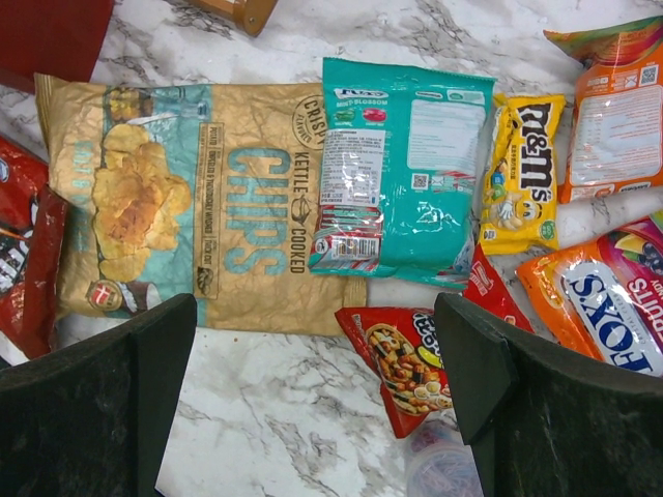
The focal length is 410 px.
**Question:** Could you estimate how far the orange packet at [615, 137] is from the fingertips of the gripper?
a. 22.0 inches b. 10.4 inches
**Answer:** b

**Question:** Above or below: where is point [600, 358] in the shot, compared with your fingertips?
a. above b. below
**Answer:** b

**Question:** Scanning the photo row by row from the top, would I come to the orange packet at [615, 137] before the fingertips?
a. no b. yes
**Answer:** b

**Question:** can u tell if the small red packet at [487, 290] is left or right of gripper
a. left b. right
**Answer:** b

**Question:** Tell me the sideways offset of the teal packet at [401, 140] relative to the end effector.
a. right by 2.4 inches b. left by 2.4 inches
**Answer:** a

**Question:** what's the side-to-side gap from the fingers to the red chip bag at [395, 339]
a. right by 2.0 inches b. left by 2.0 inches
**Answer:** a

